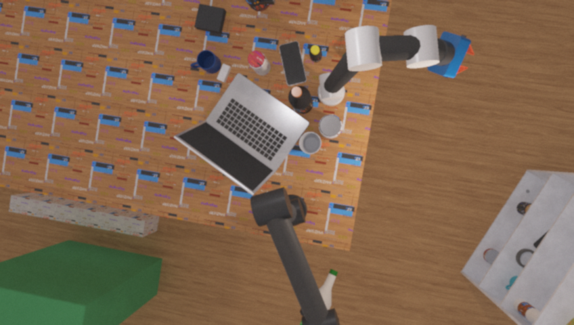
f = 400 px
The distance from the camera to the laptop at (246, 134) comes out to 1.55 m.
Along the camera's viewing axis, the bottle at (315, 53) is 1.43 m out.
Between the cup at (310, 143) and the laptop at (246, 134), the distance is 0.25 m.
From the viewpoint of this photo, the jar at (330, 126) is 1.42 m away.
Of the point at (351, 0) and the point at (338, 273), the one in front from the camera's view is the point at (351, 0).
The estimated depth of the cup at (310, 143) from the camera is 1.54 m.
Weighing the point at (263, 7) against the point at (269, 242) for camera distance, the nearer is the point at (263, 7).
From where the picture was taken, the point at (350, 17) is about 1.51 m away.
